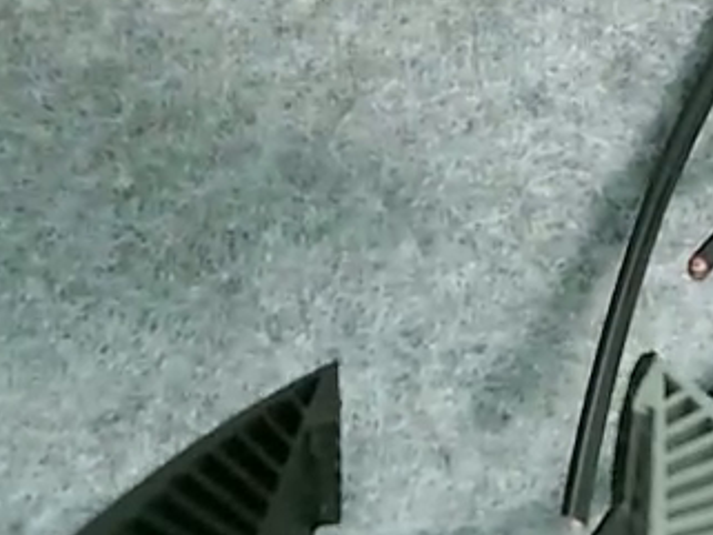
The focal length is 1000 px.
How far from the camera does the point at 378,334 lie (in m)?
0.164

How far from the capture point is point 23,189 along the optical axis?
0.543 feet

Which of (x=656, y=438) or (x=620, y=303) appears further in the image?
(x=620, y=303)

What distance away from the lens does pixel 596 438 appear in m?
0.155

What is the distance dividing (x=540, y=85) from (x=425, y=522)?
0.074 metres

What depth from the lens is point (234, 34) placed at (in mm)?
167

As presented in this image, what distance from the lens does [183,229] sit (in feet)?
0.541

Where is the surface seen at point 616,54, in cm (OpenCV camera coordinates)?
(4.4, -3.6, 16.7)

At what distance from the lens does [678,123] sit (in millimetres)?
164

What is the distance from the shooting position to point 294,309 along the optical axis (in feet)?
0.539

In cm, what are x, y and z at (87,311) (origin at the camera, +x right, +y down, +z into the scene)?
(-4.3, 0.7, 16.4)

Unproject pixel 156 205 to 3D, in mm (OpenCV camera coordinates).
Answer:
(-33, -10, 165)

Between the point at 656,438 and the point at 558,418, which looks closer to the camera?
the point at 656,438

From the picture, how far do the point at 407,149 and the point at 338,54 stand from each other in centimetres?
2.0

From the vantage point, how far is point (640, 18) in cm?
16.7

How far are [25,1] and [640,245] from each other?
0.108 m

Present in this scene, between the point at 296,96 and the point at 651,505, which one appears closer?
the point at 651,505

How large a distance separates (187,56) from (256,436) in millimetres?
76

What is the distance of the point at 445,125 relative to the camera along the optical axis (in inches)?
6.53
